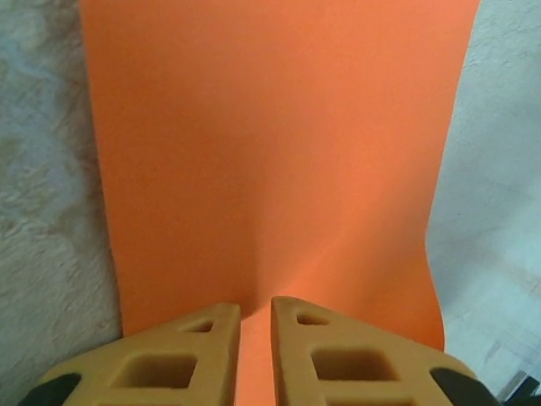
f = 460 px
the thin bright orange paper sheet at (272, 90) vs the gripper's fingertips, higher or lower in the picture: higher
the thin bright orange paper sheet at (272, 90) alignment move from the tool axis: 0 cm right, 5 cm up
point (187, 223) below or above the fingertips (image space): above
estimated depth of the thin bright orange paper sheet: 8 cm
